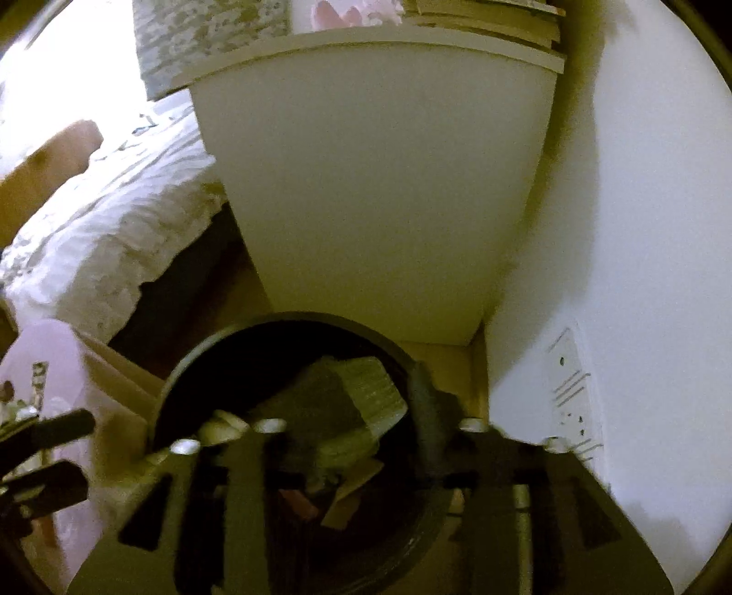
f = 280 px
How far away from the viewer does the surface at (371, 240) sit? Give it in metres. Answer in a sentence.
Its depth is about 0.558m.
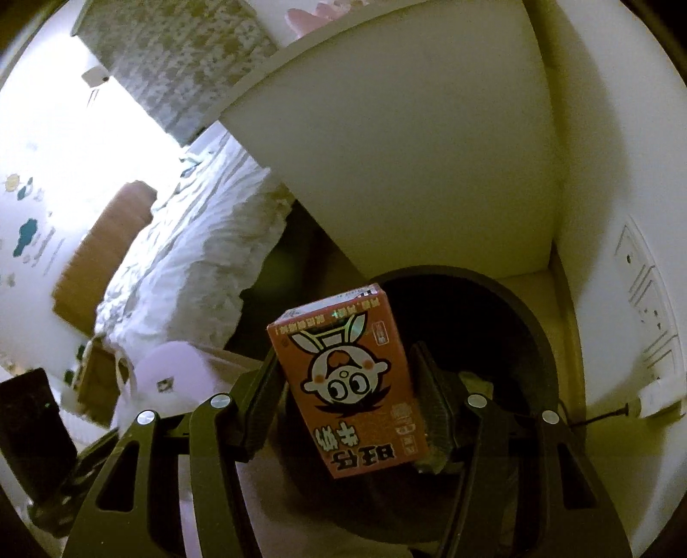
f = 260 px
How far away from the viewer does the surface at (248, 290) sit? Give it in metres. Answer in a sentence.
Its depth is about 0.754m.
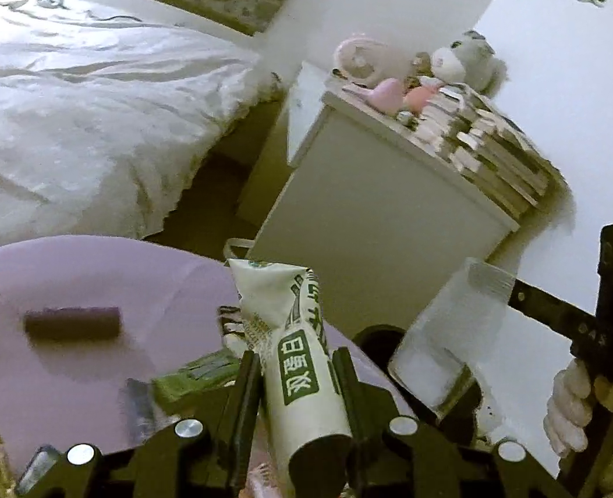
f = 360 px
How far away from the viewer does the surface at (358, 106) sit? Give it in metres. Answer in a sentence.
Its depth is about 0.717m.
